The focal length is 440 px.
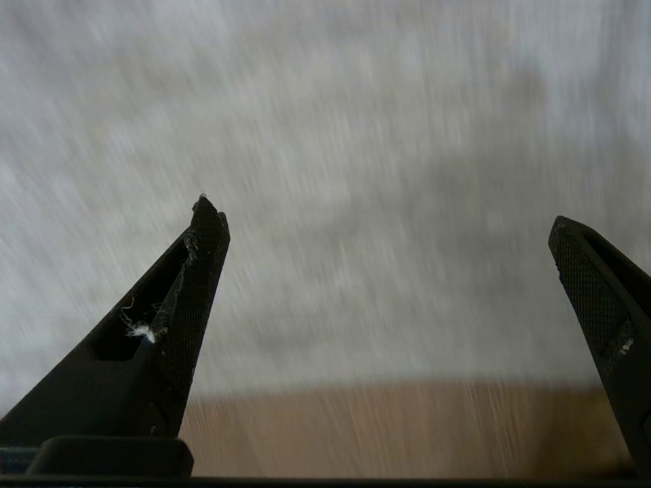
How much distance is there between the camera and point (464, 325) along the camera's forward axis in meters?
0.397

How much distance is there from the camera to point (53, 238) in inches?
15.42

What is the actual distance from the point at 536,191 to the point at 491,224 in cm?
4.3

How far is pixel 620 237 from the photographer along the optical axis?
34.7cm

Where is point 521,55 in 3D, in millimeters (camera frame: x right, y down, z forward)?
(137, -133, 299)

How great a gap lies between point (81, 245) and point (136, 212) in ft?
0.214

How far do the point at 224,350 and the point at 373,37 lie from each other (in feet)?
1.015

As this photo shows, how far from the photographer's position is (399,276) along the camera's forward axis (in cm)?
38.1

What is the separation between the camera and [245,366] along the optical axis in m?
0.437

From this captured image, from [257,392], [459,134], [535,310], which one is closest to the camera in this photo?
[459,134]

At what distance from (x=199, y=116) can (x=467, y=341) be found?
305 mm

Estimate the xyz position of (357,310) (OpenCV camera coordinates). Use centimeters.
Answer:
(2.9, 6.2, 40.0)

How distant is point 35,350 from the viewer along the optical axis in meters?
0.452

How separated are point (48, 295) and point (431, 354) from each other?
367 mm

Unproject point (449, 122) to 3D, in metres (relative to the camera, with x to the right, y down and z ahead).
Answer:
(0.092, -0.091, 0.323)

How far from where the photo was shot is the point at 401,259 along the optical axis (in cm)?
37.4

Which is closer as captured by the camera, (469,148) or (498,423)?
(469,148)

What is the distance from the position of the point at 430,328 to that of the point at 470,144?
17.2 cm

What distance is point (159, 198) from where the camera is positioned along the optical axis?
0.366m

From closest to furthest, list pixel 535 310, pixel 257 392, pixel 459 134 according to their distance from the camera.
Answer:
pixel 459 134, pixel 535 310, pixel 257 392

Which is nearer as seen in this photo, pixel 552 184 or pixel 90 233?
pixel 552 184

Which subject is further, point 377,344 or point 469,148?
point 377,344

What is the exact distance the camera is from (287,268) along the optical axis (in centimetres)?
38.6
